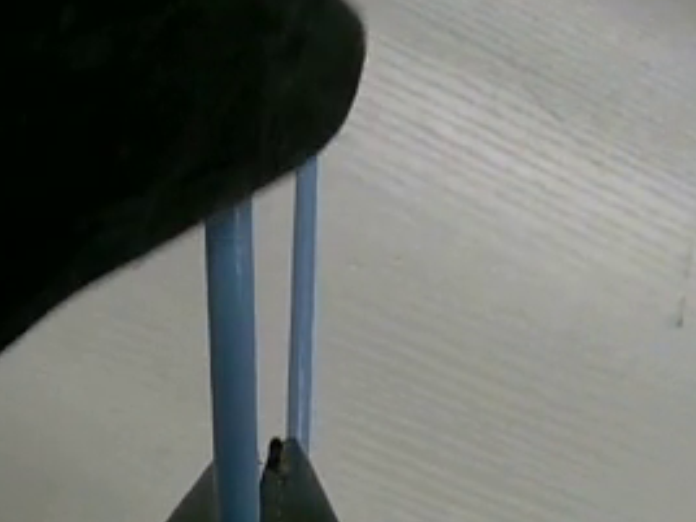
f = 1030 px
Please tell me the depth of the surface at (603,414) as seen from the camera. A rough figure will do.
Around 32 centimeters.
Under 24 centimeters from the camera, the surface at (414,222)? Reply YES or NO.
NO.
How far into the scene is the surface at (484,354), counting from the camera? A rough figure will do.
Around 31 centimeters.
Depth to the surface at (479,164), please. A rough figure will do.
Around 32 centimeters.
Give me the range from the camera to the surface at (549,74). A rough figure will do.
Around 32 centimeters.
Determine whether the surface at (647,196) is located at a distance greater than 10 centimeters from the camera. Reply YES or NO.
YES.
